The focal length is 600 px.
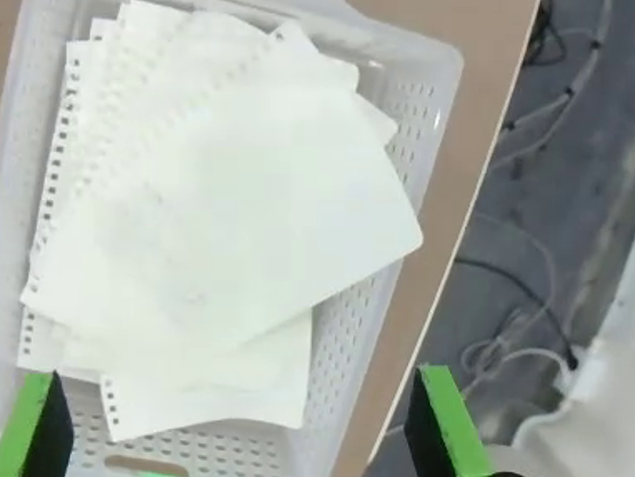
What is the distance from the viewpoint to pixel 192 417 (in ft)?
1.248

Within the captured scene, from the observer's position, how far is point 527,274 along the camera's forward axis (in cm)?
146.2

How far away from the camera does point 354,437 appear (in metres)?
0.431

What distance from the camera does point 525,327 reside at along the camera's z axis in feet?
4.940

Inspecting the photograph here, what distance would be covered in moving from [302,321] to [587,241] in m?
1.301

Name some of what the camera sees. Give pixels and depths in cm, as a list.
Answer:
- paper (227,219): 34.4 cm
- white perforated basket (27,77): 25.9 cm

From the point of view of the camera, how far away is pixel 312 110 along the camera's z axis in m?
0.318

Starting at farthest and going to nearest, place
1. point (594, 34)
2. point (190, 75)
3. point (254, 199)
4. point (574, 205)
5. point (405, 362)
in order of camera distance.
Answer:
point (574, 205) > point (594, 34) > point (405, 362) > point (254, 199) > point (190, 75)

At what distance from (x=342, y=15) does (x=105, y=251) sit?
0.615 ft

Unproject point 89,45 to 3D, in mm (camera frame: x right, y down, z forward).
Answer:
(-126, -107, 308)

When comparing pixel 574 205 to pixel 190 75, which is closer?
pixel 190 75

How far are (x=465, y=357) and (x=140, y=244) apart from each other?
129.4cm

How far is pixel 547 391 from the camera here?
5.165 feet

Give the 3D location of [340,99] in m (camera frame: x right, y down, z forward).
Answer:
(0.013, -0.073, 0.314)

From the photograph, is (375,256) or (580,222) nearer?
(375,256)

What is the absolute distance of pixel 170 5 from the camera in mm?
314

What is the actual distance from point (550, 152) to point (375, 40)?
1.219 m

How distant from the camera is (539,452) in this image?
4.861ft
